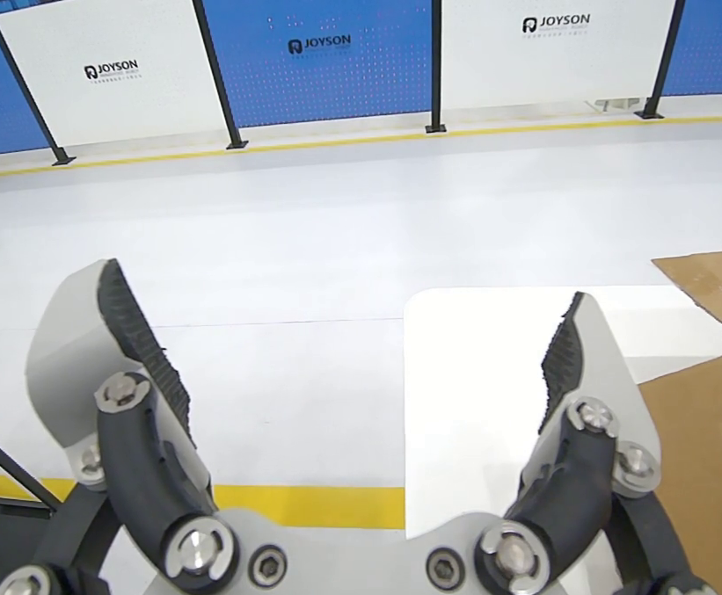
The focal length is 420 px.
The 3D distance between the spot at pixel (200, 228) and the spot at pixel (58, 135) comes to 1.73 metres.
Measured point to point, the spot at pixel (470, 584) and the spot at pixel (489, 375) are 0.42 metres apart.
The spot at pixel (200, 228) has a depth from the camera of 2.04 metres.
